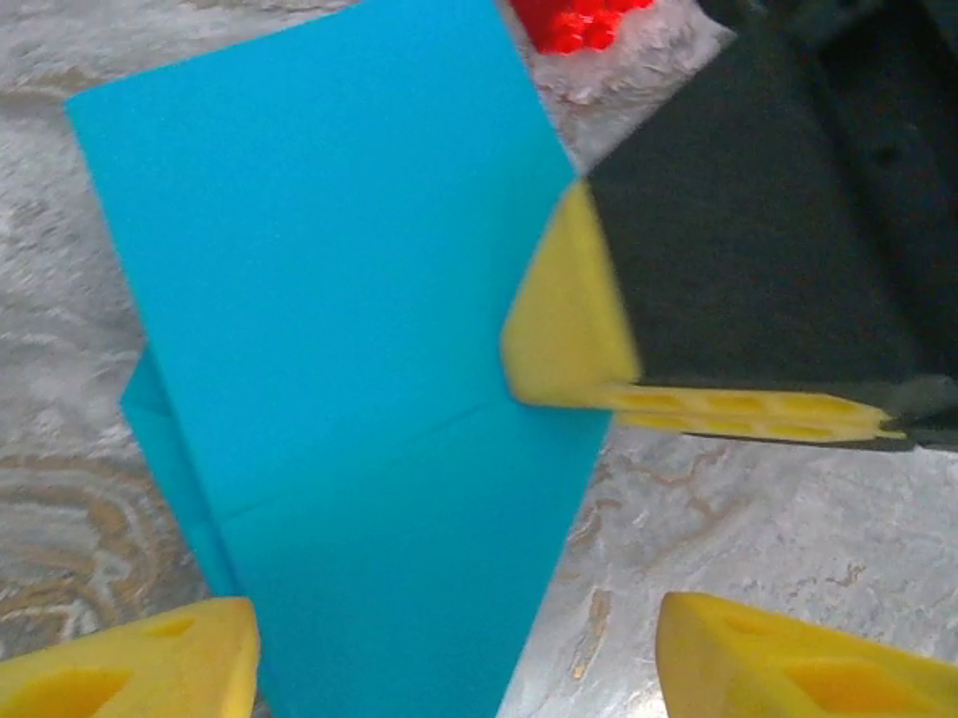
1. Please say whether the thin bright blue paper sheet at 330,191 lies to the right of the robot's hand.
no
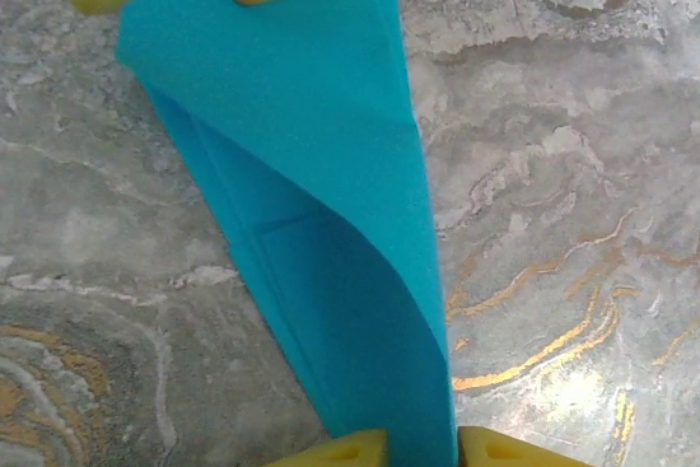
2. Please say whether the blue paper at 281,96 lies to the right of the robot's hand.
no
